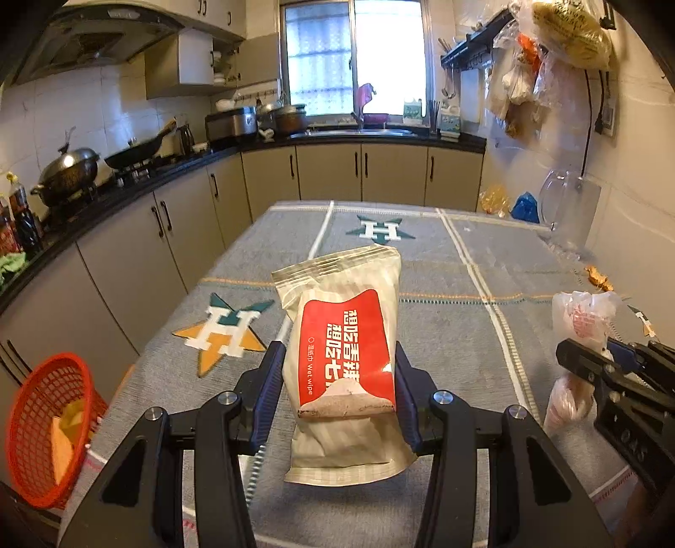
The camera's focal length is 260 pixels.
In the comparison between the table @ [473, 270] and the wet-wipe pack @ [344, 358], the closer to the camera is the wet-wipe pack.
Pixel [282, 317] and pixel [463, 141] differ in depth, and the closer of them is pixel [282, 317].
In this image, the depth of pixel [433, 194] is roughly 136 cm.
The distance separating the table @ [473, 270] and pixel [544, 394] is roughly 19 cm.
When pixel [437, 263] and pixel [258, 200] are compared by distance to the camera, the closer is pixel [437, 263].
As the crow flies, pixel [282, 317] to the wet-wipe pack @ [344, 358] is 15 cm.
The 3D distance between pixel [433, 194] and pixel [265, 160] comes to 100 cm.
